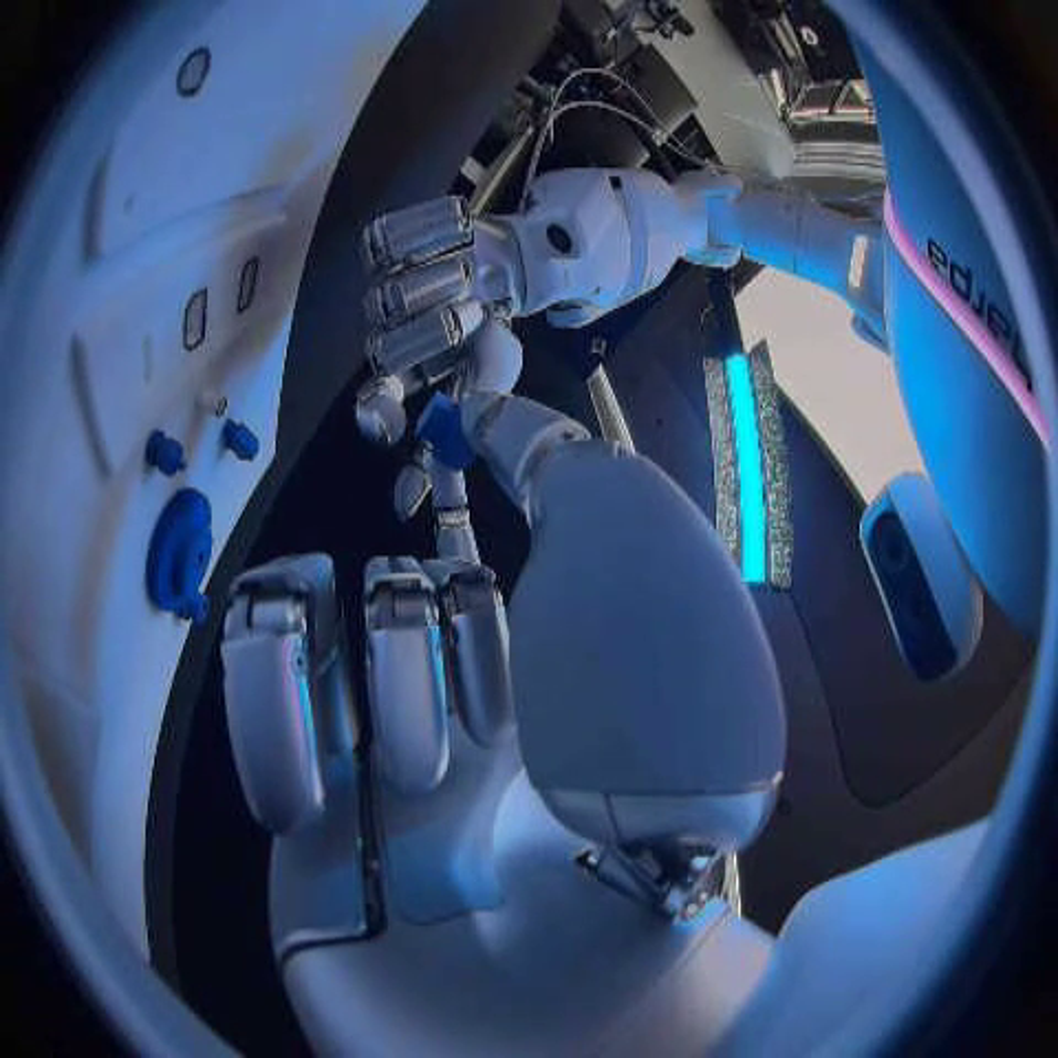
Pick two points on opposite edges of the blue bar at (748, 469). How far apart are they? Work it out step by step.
Actual span ≈ 34.7 cm
Edge pixels: (739, 355), (757, 583)
Span in pixels = √((757 − 739)² + (583 − 355)²) = 229 px
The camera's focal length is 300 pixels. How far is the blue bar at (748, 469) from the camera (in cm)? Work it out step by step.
Distance = focal length × actual span / span in pixels = 300 × 34.7 / 229 = 45.5 cm
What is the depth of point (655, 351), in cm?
218.1
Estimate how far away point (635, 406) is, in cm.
226.6
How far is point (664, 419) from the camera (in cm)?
199.9
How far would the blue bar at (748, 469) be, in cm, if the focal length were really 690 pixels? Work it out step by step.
Distance = focal length × actual span / span in pixels = 690 × 34.7 / 229 = 104.6 cm
